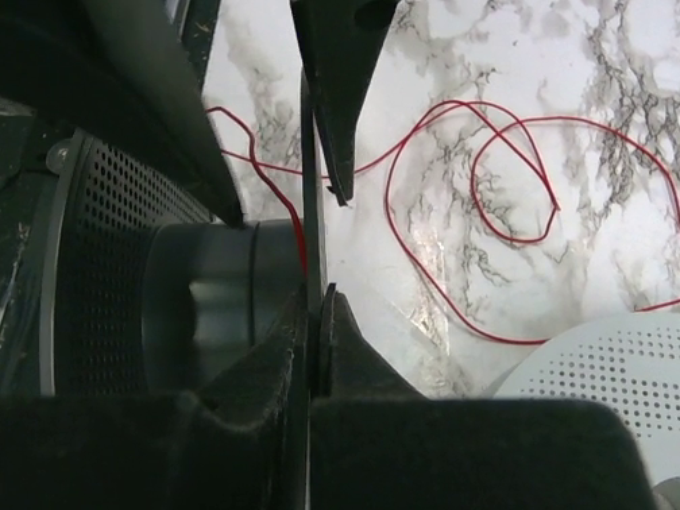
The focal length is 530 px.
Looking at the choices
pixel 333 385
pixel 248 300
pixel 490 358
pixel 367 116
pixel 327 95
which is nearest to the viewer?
pixel 333 385

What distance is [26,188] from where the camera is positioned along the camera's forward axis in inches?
14.44

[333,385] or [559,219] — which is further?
[559,219]

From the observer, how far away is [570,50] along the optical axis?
40.0 centimetres

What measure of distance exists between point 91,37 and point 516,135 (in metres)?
0.338

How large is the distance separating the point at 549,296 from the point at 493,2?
0.251m

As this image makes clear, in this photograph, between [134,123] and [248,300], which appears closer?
[134,123]

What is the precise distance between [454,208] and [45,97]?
291 millimetres

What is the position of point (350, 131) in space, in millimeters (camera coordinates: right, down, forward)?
(2, -30, 129)

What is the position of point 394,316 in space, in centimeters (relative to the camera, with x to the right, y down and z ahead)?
(3.3, 3.7, 32.5)

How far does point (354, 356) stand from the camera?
0.323 feet

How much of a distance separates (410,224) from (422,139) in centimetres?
6.8

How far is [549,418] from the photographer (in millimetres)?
34

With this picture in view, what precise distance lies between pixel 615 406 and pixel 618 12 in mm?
332

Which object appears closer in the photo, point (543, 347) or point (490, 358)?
point (543, 347)

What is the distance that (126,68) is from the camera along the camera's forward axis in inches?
3.68

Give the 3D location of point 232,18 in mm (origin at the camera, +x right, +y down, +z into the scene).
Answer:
(-88, -194, 427)

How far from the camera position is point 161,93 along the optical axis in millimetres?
111

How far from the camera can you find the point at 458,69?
15.63 inches

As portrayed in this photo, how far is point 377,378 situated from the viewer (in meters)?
0.088

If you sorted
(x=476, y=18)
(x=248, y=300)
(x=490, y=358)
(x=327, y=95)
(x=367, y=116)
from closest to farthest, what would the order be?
(x=327, y=95) < (x=248, y=300) < (x=490, y=358) < (x=367, y=116) < (x=476, y=18)

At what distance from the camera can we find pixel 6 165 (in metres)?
0.375

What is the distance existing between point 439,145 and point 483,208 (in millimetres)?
57
